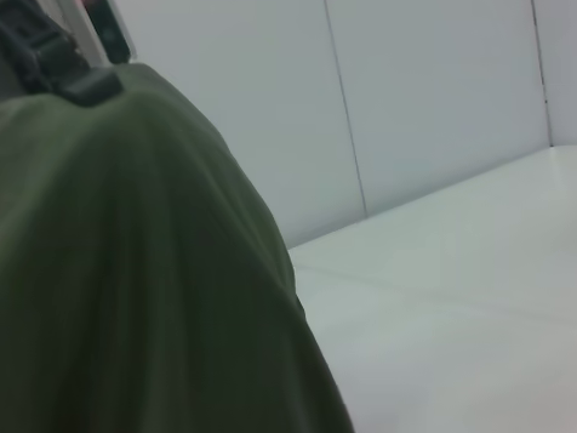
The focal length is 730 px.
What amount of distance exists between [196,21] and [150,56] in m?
0.077

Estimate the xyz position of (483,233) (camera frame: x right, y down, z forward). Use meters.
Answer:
(0.227, 0.020, 0.861)

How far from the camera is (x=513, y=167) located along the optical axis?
1161 millimetres

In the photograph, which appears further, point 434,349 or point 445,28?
point 445,28

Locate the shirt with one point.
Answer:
[109,300]

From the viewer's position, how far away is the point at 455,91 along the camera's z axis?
1136 mm

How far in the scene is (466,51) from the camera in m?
1.136

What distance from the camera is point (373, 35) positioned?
105.1cm

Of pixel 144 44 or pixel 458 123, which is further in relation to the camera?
pixel 458 123

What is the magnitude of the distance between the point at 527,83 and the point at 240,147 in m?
0.530

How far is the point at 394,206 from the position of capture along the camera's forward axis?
1.102 metres

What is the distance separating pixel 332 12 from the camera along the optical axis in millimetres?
1014

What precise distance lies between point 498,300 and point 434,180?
50.0 centimetres

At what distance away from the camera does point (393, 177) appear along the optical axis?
1.096 m

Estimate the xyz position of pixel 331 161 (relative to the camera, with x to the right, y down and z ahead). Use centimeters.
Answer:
(6.1, -7.7, 103.8)

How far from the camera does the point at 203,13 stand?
3.013 feet

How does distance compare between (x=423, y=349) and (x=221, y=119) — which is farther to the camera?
(x=221, y=119)

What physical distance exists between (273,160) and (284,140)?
0.107 feet
